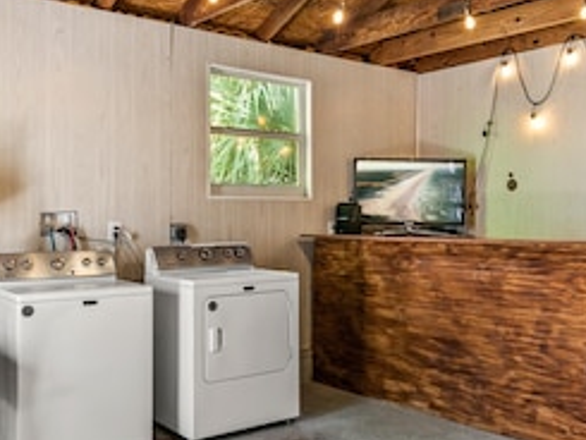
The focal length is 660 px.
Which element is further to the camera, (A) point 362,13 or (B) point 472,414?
(A) point 362,13

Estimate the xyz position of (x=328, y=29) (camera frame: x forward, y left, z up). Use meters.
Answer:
(5.28, -0.31, 1.52)

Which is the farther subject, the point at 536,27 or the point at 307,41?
the point at 307,41

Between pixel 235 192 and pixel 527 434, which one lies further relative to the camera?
pixel 235 192

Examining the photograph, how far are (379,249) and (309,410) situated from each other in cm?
118

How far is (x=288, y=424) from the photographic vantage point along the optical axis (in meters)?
4.09

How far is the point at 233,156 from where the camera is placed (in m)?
5.04

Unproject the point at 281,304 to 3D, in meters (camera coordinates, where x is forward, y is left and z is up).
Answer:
(4.00, 0.05, -0.51)

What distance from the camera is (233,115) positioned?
503cm

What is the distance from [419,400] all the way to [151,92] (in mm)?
2726

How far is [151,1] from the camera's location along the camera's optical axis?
4.58 m

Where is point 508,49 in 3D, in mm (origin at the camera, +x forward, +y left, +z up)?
(5196, -1750, 1376)

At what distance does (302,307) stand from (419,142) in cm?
193

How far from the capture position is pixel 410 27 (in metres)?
4.72

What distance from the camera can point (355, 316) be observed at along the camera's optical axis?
15.8ft

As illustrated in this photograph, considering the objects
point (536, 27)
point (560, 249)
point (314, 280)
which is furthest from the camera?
point (314, 280)

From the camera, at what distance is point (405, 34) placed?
17.2ft

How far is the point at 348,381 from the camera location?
4.89 meters

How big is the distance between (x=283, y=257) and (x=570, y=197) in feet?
7.32

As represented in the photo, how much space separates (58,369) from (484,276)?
2.38m

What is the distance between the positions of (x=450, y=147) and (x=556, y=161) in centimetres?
105

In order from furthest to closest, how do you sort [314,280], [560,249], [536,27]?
[314,280] > [536,27] > [560,249]

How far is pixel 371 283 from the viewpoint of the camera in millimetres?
4669
